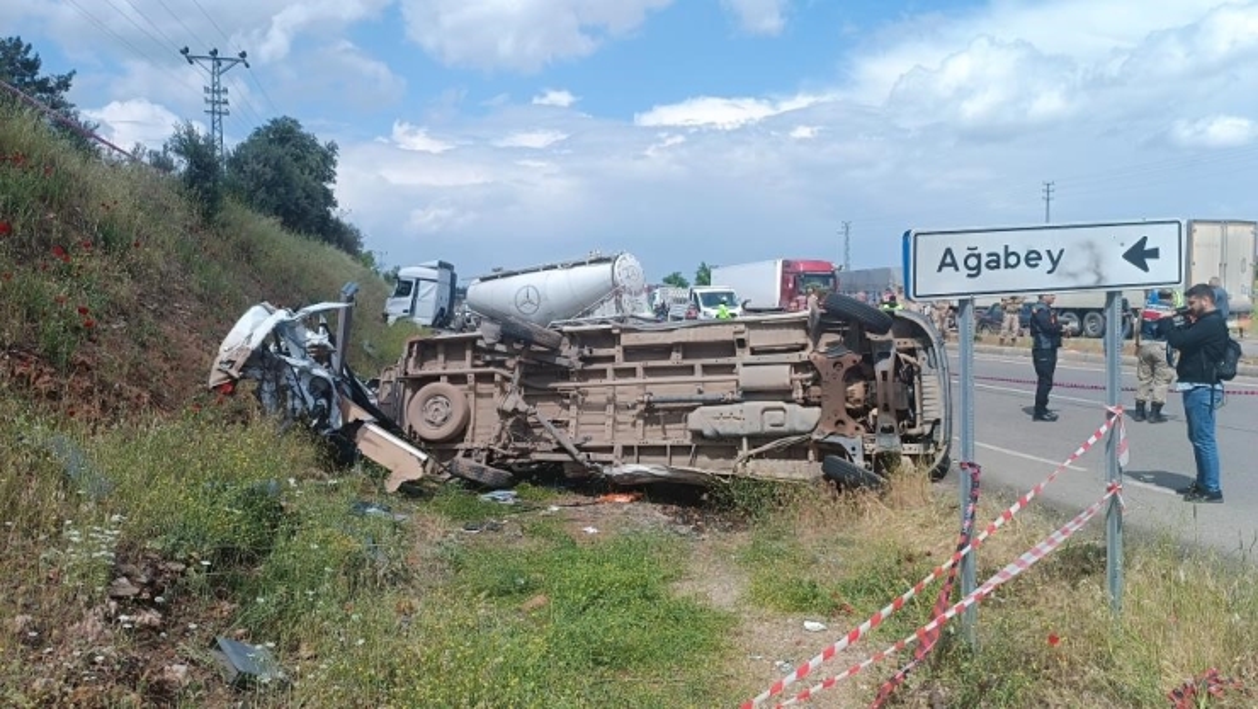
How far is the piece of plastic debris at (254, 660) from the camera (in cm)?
423.4
